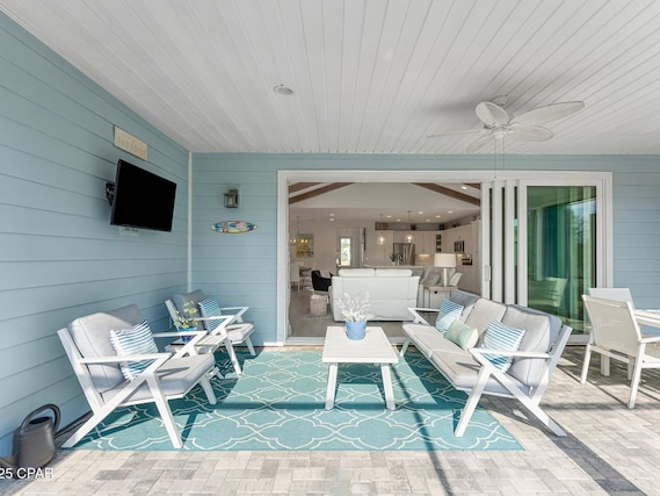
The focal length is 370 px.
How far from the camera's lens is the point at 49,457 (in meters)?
2.31

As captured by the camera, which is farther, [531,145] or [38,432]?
[531,145]

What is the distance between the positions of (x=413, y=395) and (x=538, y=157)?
381cm

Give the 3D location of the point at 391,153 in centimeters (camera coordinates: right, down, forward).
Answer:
(86, -131, 516)

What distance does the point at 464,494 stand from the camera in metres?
2.00

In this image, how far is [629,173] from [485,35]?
4.12m

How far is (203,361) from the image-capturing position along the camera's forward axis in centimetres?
299

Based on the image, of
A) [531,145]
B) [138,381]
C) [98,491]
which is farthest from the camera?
[531,145]

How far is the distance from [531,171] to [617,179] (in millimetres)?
1183

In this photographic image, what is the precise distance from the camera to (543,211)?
5194mm

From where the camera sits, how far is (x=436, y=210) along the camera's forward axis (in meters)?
11.3

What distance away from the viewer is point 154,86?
3199 mm

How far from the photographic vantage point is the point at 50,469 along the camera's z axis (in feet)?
7.50

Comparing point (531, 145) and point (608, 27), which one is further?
point (531, 145)

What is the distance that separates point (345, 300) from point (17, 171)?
4.89 metres

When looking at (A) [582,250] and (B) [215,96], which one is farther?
(A) [582,250]

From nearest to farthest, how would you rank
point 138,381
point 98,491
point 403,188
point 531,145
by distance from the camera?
point 98,491 → point 138,381 → point 531,145 → point 403,188

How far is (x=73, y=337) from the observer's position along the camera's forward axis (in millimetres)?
2530

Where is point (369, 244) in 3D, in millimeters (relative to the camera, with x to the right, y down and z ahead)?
(1620, -145, 15098)

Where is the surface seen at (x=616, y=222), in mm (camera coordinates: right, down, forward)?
(3965, -354, 5036)

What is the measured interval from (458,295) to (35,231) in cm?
404

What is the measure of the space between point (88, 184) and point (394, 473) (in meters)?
3.11

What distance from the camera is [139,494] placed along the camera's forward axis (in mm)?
2049
